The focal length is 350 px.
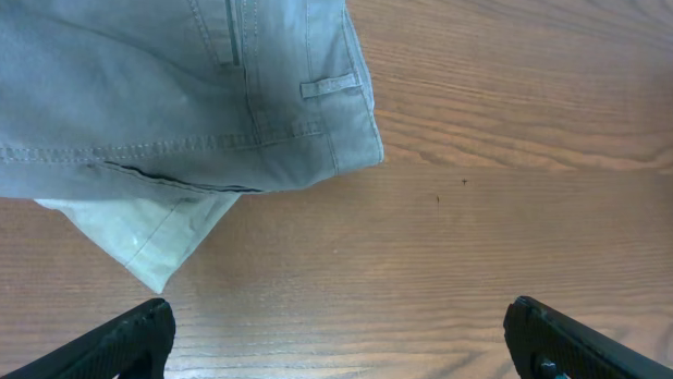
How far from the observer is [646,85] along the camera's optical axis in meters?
0.48

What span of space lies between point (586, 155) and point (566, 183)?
5.4 centimetres

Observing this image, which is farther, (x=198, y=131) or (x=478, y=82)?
(x=478, y=82)

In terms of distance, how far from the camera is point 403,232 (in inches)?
12.84

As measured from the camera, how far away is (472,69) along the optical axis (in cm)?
39.5

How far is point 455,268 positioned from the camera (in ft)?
1.09

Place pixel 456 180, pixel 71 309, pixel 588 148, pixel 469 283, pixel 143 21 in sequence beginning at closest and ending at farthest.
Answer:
pixel 143 21, pixel 71 309, pixel 469 283, pixel 456 180, pixel 588 148

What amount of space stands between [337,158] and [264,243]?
95 mm

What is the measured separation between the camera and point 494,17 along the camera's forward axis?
1.392ft

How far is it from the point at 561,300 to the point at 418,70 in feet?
0.93

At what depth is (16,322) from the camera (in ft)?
0.76

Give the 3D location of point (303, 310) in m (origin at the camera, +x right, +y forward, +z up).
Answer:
(-0.027, 0.286, -0.098)

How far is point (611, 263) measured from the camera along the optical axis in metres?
0.39

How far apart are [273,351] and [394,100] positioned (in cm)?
25.4

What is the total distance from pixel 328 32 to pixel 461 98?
0.18 m

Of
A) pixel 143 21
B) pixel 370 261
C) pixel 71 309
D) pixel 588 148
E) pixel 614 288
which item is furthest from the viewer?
pixel 588 148

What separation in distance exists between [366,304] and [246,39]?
22.5cm

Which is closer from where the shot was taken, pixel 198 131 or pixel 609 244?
pixel 198 131

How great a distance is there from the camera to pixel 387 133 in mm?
345

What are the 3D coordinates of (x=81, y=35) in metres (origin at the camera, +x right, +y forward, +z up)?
(-0.125, 0.173, 0.075)

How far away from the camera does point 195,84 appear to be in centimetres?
20.9

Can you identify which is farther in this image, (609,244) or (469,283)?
(609,244)

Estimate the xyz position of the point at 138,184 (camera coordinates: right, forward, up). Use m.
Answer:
(-0.118, 0.213, 0.003)
